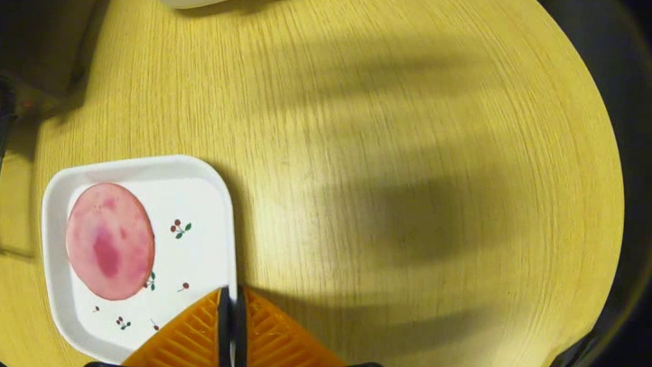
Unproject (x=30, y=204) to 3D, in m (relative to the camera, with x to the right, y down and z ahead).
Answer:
(-0.241, 0.025, 0.147)

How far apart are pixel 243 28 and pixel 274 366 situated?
0.700 feet

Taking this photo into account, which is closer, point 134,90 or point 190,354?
point 190,354

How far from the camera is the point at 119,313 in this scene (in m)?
0.133

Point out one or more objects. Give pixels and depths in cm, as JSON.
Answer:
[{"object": "white square plate", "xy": [197, 205], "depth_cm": 14.5}, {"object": "round wooden table", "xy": [395, 142], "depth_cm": 14.8}]

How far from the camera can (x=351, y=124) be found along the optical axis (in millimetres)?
152

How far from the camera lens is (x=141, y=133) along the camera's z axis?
0.153 metres

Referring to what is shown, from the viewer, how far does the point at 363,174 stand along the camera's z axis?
0.477ft

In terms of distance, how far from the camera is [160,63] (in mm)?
160

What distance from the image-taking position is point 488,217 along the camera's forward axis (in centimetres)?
13.8

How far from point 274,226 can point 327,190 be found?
33 millimetres

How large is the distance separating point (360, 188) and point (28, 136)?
29.3 cm

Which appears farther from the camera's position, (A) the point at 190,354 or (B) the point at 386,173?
(B) the point at 386,173

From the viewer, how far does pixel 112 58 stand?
16.4cm

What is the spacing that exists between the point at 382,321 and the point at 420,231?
5.4 cm

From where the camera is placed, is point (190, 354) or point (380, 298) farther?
point (380, 298)

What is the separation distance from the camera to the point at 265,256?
140 mm

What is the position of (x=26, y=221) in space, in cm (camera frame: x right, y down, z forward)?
(-24.5, 4.3, 14.4)
